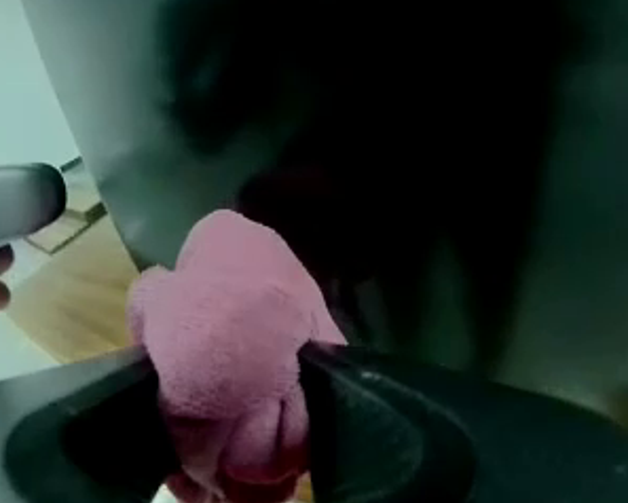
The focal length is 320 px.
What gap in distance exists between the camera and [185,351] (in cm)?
8.3

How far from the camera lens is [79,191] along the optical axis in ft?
7.312

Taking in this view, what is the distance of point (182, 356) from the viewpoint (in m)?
0.082

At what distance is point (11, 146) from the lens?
1.928 metres

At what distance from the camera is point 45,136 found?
2206 mm

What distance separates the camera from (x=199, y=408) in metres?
0.080

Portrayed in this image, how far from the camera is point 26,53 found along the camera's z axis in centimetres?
178.5

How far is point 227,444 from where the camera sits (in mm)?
92
